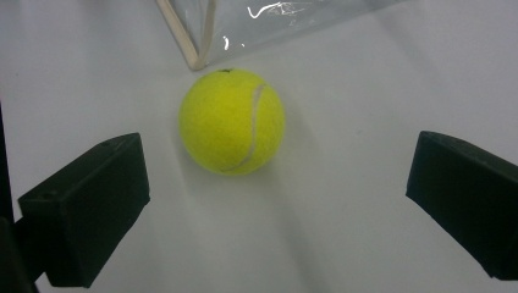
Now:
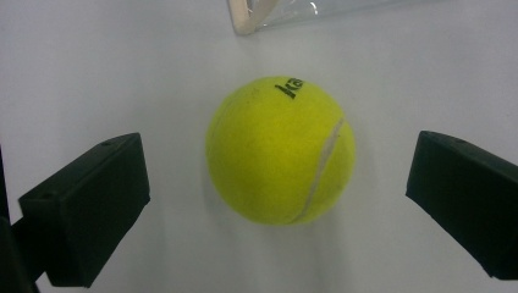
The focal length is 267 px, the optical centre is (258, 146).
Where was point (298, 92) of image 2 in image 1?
[232, 70]
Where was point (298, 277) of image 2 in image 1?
[277, 233]
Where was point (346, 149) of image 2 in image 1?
[271, 97]
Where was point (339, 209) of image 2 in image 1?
[295, 171]
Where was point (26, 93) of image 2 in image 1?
[32, 139]
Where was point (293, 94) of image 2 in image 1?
[228, 70]
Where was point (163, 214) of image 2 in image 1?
[153, 206]
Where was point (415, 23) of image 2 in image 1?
[312, 43]
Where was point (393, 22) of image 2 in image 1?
[298, 44]
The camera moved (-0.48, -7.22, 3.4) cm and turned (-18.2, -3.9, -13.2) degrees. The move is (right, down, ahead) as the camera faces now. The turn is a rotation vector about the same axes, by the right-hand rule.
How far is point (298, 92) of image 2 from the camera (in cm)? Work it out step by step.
Same point in image 1: (232, 70)
Lens distortion: small
With the camera's turn undone = (232, 70) rotated by (18.2, 3.9, 13.2) degrees = (279, -36)
Parallax in y = -36 - 92 = -128 px
Pixels from centre = -36 - 146 = -182 px
Depth = (focal length × move down - pixels from centre × move ahead) / parallax = (267 × (-7.22) - (-182) × 3.4) / (-128) = (-1927.74 - (-618.8)) / (-128) = -1308.94 / (-128) = 10.2 cm
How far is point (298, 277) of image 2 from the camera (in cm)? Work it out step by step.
Same point in image 1: (277, 233)
Lens distortion: small
With the camera's turn undone = (277, 233) rotated by (18.2, 3.9, 13.2) degrees = (284, 150)
Parallax in y = 150 - 277 = -127 px
Pixels from centre = 150 - 146 = 4 px
Depth = (focal length × move down - pixels from centre × move ahead) / parallax = (267 × (-7.22) - 4 × 3.4) / (-127) = (-1927.74 - 13.6) / (-127) = -1941.34 / (-127) = 15.3 cm
